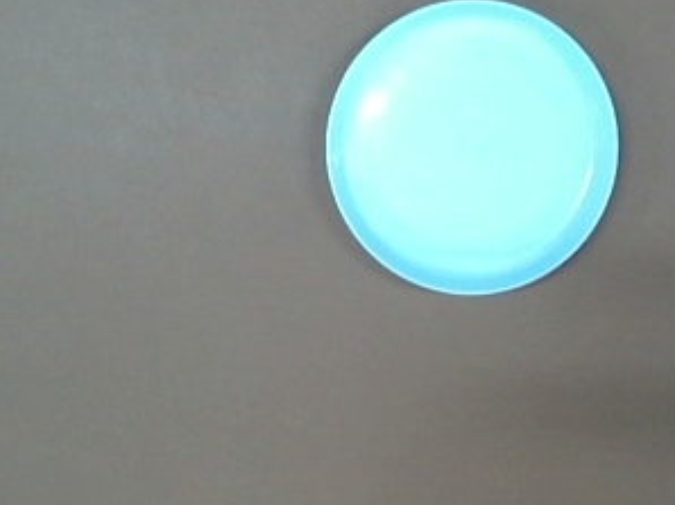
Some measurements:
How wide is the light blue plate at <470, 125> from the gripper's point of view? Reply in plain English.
Somewhere near 18.5 centimetres.
